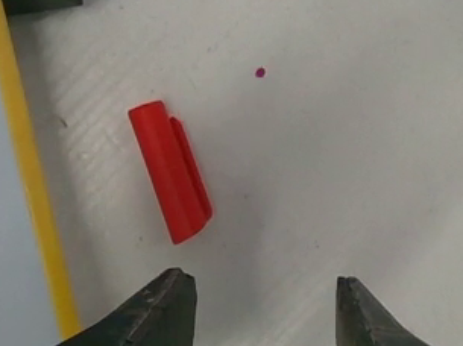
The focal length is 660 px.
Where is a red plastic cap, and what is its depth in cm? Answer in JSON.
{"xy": [160, 129], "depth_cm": 19.4}
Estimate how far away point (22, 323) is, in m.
0.165
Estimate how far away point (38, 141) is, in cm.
19.4
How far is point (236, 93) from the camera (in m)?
0.205
